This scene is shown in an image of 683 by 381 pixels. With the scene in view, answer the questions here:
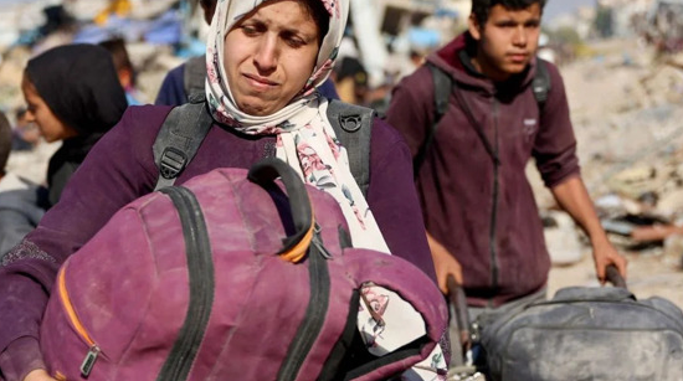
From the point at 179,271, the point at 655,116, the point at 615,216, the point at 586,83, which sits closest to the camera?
the point at 179,271

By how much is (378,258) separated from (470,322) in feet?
6.38

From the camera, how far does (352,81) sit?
840 cm

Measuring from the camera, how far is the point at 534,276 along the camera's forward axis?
148 inches

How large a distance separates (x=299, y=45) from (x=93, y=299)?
0.63 m

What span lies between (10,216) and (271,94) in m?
1.93

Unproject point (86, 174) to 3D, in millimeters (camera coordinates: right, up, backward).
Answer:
(-454, 29, -1876)

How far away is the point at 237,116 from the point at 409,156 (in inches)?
13.3

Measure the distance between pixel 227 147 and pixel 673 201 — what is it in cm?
1047

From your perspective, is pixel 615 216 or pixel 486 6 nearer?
pixel 486 6

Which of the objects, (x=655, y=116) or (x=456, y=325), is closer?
(x=456, y=325)

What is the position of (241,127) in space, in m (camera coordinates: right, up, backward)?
(-0.18, 0.11, -1.89)

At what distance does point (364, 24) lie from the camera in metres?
28.4

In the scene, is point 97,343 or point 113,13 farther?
point 113,13

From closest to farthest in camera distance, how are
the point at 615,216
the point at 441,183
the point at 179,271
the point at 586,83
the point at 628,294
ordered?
the point at 179,271
the point at 628,294
the point at 441,183
the point at 615,216
the point at 586,83

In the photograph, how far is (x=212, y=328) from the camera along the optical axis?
143 cm

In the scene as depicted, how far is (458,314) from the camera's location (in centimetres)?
343

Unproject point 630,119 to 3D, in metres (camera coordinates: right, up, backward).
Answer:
(5.18, 1.26, -19.65)

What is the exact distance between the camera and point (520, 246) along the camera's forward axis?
12.3ft

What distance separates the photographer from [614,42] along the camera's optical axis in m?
74.9

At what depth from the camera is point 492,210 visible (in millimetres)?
3740

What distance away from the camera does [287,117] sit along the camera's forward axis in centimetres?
189

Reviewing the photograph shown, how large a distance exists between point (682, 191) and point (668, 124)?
6279mm
